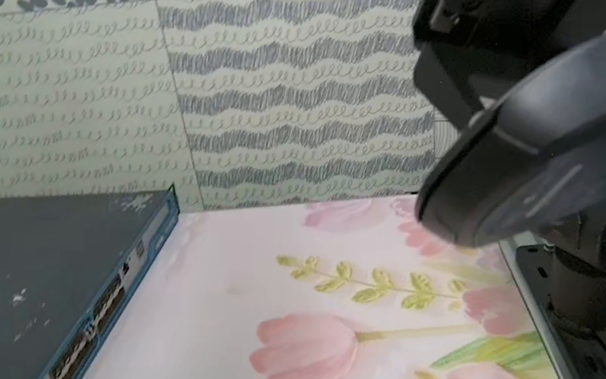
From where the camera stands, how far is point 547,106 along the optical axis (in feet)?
0.337

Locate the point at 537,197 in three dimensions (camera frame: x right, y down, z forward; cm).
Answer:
(5.6, 0.2, 11.7)

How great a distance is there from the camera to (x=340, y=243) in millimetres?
617

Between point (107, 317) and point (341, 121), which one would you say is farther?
point (341, 121)

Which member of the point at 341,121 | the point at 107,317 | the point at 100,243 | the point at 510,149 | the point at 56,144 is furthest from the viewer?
the point at 56,144

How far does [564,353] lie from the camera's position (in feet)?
1.384

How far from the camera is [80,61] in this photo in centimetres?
72.1

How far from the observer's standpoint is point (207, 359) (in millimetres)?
491

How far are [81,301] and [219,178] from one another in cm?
30.5

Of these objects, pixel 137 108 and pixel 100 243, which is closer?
pixel 100 243

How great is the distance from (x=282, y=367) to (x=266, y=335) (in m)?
0.045

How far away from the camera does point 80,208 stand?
2.230 ft

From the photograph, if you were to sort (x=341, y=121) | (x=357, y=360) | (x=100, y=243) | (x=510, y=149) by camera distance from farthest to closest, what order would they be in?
(x=341, y=121)
(x=100, y=243)
(x=357, y=360)
(x=510, y=149)

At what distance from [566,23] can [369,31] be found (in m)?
0.498

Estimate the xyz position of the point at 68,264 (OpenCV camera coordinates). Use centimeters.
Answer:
(-24.8, 7.3, 57.6)

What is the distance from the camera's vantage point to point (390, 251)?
0.591 m

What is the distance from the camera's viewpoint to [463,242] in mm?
126

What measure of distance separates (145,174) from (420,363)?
0.509 m

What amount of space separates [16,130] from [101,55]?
0.588 feet

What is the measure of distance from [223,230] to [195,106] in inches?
6.93

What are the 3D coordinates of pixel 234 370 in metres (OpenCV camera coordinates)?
(-0.059, 0.150, 0.477)

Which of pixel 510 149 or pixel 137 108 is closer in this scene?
pixel 510 149

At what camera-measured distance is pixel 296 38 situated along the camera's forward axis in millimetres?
678
